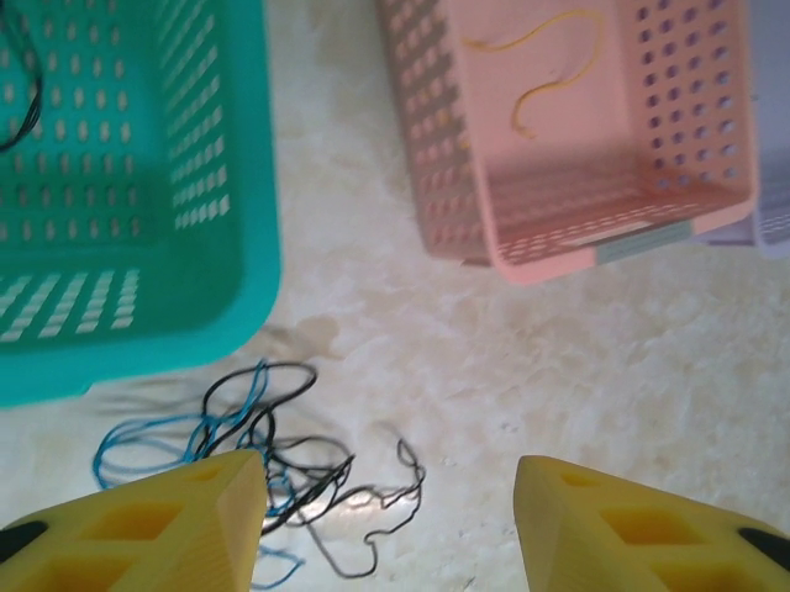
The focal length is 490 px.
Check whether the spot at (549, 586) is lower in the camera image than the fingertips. Yes
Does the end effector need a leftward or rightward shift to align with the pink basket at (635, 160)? Right
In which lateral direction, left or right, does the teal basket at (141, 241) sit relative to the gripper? Left
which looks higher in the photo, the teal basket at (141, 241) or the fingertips The teal basket at (141, 241)
